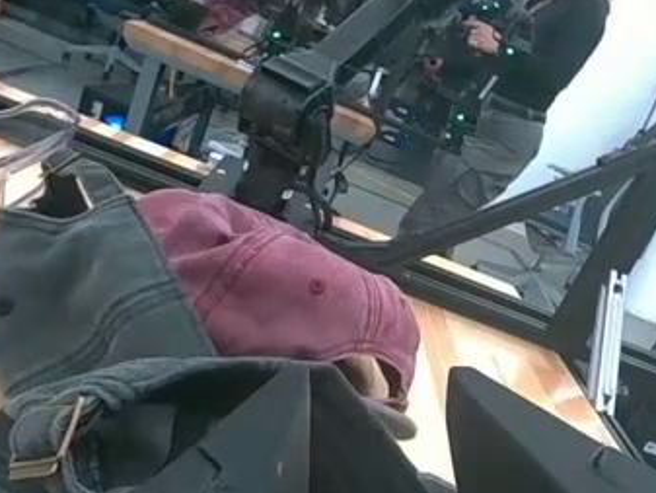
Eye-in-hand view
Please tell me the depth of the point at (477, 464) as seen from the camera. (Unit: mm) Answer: 89 millimeters.
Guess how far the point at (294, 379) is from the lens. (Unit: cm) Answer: 9.9 centimeters.
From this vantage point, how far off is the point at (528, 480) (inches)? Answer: 2.8 inches.
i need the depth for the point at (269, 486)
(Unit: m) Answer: 0.065 meters.
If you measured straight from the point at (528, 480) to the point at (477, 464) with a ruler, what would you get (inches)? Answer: 0.7 inches.
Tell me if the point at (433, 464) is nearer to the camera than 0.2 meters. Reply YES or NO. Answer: NO.
